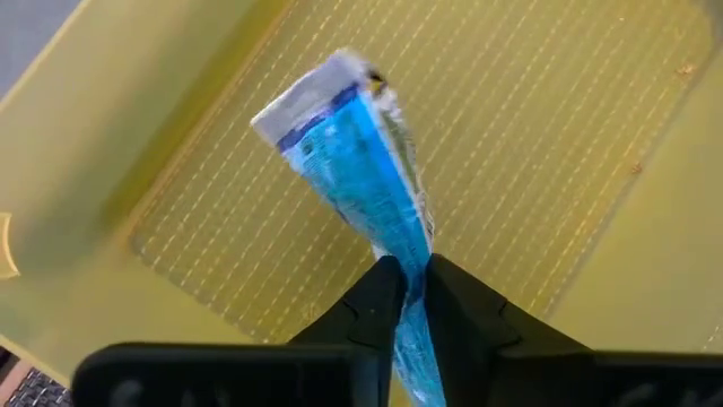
<question>how about the translucent yellow plastic bin @ (588, 170), is it farther than 90 millimetres from the camera
Answer yes or no.</question>
<answer>Yes</answer>
<question>Check whether the distance from the camera to the shiny blue wrapped granola bar @ (356, 170) is below 200 millimetres. Answer yes or no.</question>
<answer>Yes</answer>
<question>Which is nearer in depth, point (28, 315) or point (625, 276)?</question>
<answer>Looks like point (28, 315).</answer>
<question>How far is the yellow tray @ (633, 260) from me, looking through this camera?</question>
<answer>158 millimetres, roughly.</answer>
<question>In this picture, how far from the camera is point (54, 65)?</question>
<answer>84 millimetres or so.</answer>
<question>Please verify whether the lens is less than 400 millimetres from point (632, 325). Answer yes or no.</question>
<answer>Yes</answer>
